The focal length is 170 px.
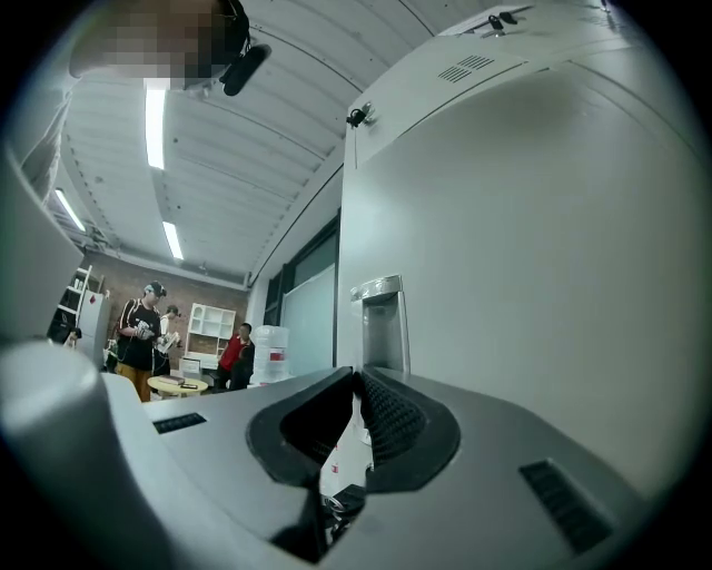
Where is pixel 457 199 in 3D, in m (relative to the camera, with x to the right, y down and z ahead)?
(0.074, -0.062, 0.105)

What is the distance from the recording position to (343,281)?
0.550 ft

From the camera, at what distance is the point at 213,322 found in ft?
10.211

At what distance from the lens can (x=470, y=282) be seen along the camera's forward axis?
0.308 ft

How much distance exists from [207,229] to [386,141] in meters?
3.272

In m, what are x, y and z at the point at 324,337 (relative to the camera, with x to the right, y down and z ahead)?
(-0.304, 0.510, 1.526)

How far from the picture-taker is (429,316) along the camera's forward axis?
0.343 feet

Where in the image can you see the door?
(534, 277)

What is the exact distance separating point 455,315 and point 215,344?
459.6 cm

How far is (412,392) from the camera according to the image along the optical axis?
0.069m

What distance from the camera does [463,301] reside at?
94 mm

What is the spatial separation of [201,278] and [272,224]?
2.591 m

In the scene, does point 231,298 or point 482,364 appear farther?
point 231,298

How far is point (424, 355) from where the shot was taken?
0.330 feet

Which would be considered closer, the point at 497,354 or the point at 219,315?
the point at 497,354

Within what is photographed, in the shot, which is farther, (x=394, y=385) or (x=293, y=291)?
(x=293, y=291)

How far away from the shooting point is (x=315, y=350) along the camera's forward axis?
159.9 cm

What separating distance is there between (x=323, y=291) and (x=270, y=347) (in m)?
0.774
